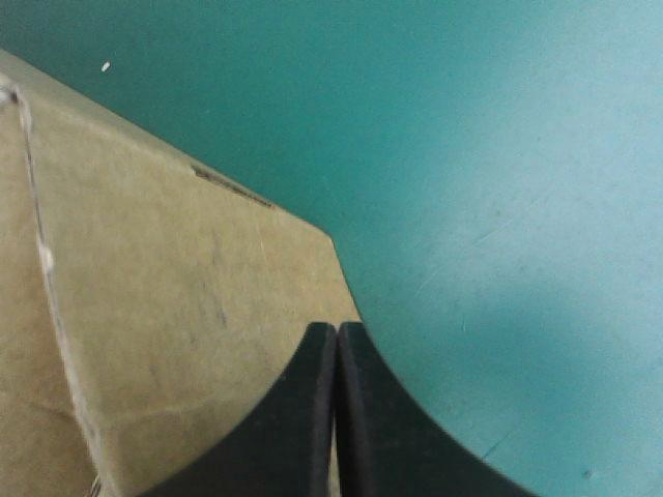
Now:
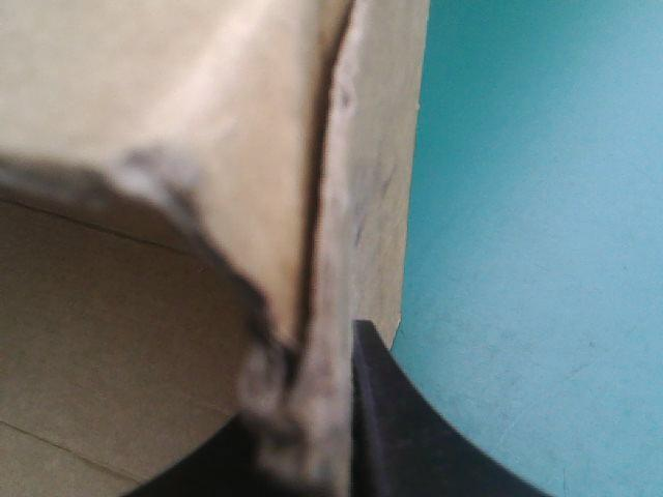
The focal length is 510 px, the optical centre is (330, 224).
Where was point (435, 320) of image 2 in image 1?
[365, 212]
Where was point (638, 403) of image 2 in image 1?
[525, 271]
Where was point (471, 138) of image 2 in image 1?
[401, 26]
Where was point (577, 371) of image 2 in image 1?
[478, 247]
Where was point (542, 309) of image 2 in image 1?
[453, 194]
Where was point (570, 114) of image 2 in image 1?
out of view
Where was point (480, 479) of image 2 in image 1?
on the gripper
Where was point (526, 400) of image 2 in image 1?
[434, 273]
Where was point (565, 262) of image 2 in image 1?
[477, 149]
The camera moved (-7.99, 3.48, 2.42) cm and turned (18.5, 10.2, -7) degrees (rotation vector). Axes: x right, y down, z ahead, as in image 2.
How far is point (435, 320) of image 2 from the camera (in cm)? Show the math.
Same point in image 1: (365, 212)
Lens distortion: small
Corrected for the turn = (365, 212) rotated by (-18.5, -10.2, 7) degrees = (264, 381)
Parallax in x = 264 - 435 = -171 px
Pixels from centre = 264 - 330 = -66 px
Depth = (focal length * move right - pixels from centre * move ahead) / parallax = (510 * (-7.99) - (-66) * 2.42) / (-171) = (-4074.9 - (-159.72)) / (-171) = -3915.18 / (-171) = 22.9 cm
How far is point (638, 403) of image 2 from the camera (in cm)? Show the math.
Same point in image 1: (525, 271)
Lens distortion: small
Corrected for the turn = (525, 271) rotated by (-18.5, -10.2, 7) degrees = (421, 461)
Parallax in x = 421 - 638 = -217 px
Pixels from centre = 421 - 330 = 91 px
Depth = (focal length * move right - pixels from centre * move ahead) / parallax = (510 * (-7.99) - 91 * 2.42) / (-217) = (-4074.9 - 220.22) / (-217) = -4295.12 / (-217) = 19.8 cm
